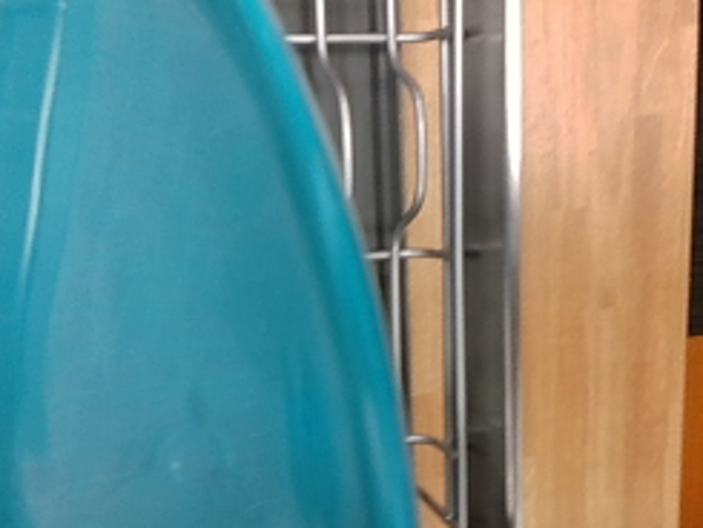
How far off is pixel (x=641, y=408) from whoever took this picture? Looks like 0.489 meters.
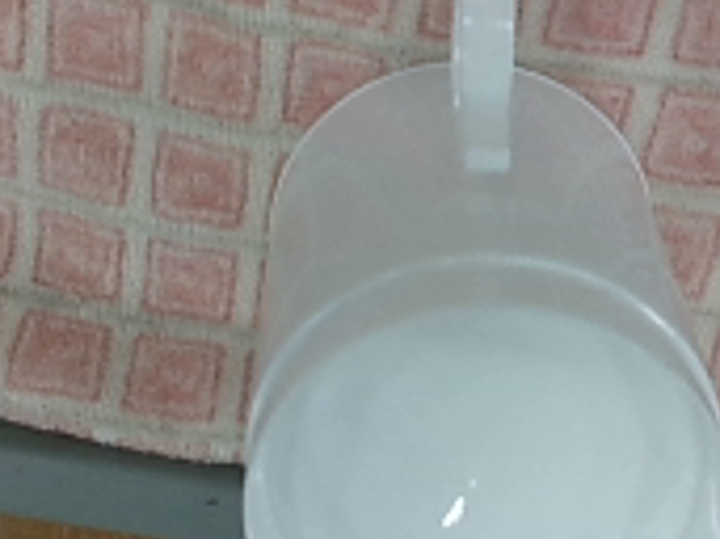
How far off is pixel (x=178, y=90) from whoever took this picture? Looks like 0.233 meters.
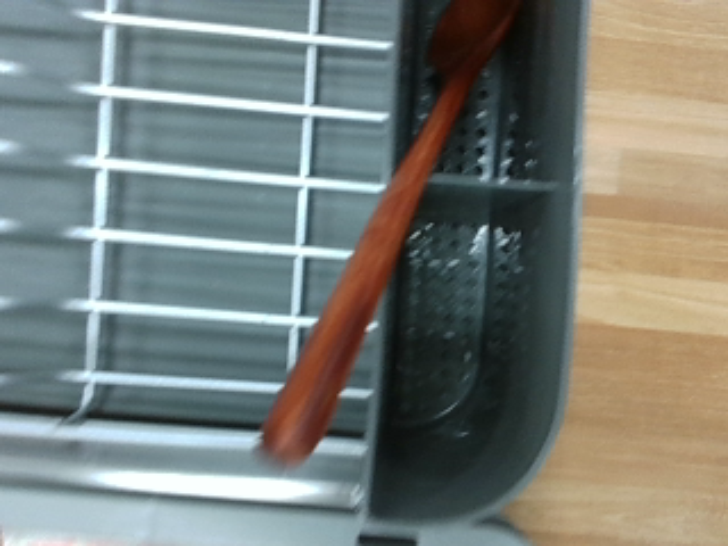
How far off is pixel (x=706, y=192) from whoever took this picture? Looks like 0.353 meters.
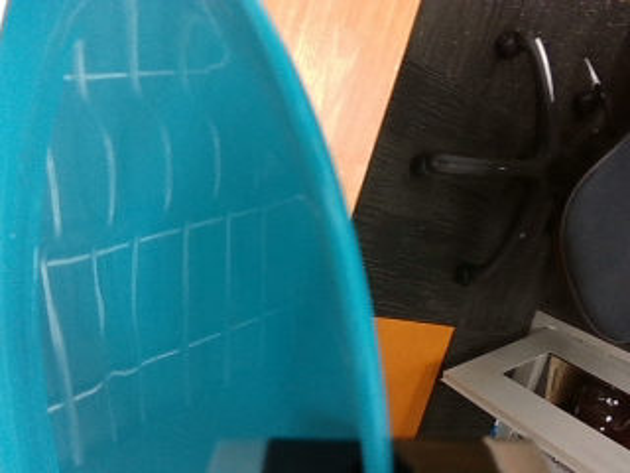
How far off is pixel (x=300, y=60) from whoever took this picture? Looks like 0.391 meters.
